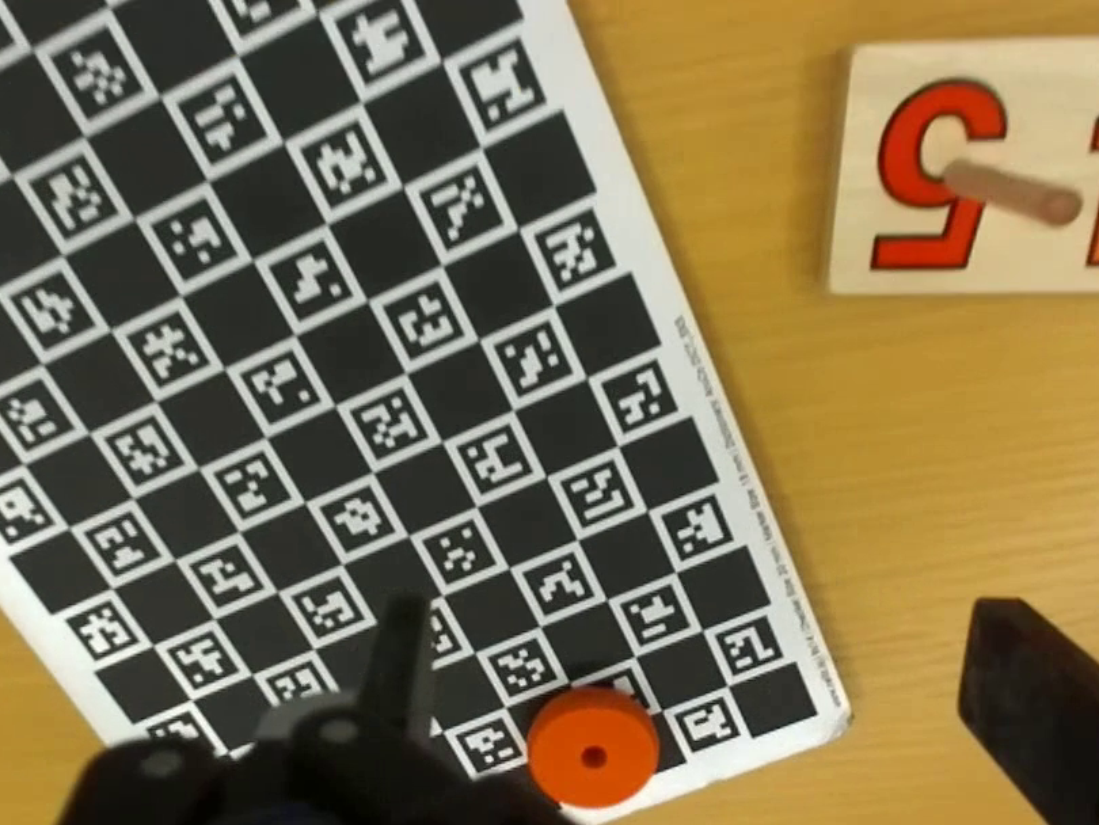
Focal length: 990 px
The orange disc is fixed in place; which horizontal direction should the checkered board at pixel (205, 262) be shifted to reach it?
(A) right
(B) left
A
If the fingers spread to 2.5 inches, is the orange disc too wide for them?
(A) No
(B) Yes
A
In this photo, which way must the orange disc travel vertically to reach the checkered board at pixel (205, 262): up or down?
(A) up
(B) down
A
